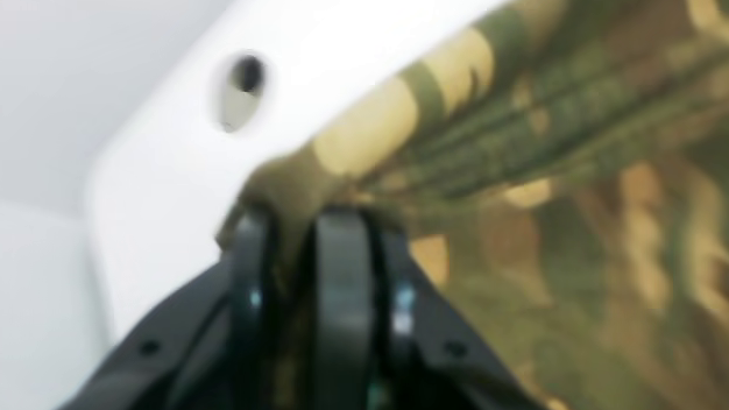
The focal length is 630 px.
### Note to self: check how much farther pixel (119, 122) is from the camera than pixel (348, 270).
It's 22.6 inches deeper.

### Compare the depth of pixel (184, 55) and pixel (433, 337); which is closer to the camera?
That's pixel (433, 337).

### For this image, is the camera closer to pixel (476, 365) or not, when compared with pixel (113, 0)? Answer yes or no.
Yes.

### Depth to pixel (162, 221), please.
Close to 22.0 inches.

### dist pixel (162, 221) to pixel (119, 122)?
I'd say 6.6 inches.

### Can you estimate how far pixel (184, 55) is from pixel (348, 270)?
It comes to 22.8 inches.

